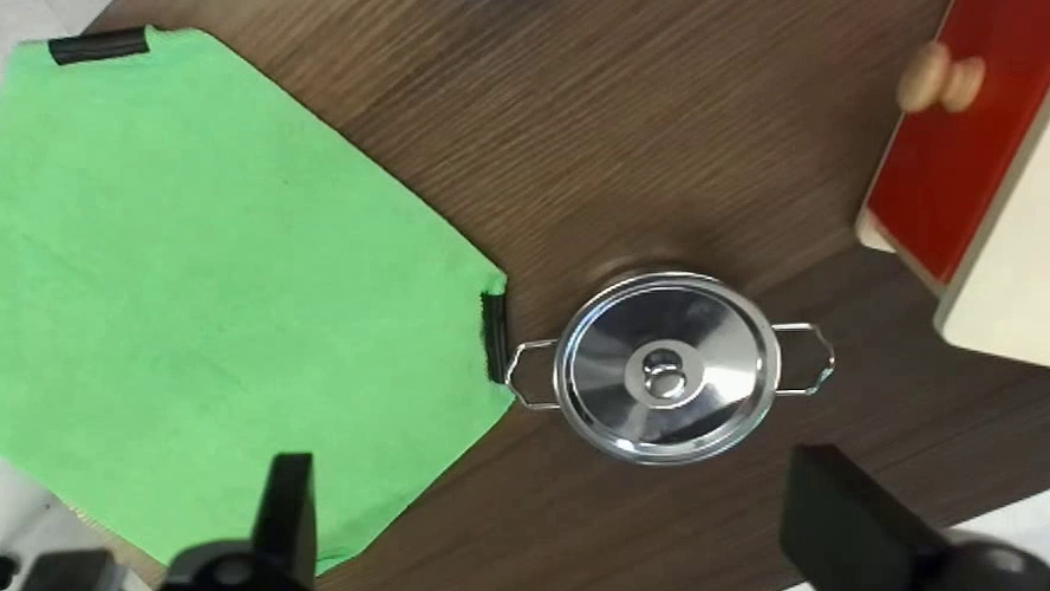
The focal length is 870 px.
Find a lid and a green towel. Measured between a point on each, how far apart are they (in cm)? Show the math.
Lid: at (667, 359), depth ≈ 41.1 cm
Green towel: at (200, 292), depth ≈ 46.2 cm
Difference in the image plane ≈ 23.7 cm
Depth difference = 46.2 - 41.1 = 5.1 cm
Total distance = √(difference in the image plane² + depth difference²) = √(23.7² + 5.1²) = 24.2 cm
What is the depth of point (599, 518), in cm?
49.4
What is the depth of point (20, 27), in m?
1.104
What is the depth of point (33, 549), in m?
1.567
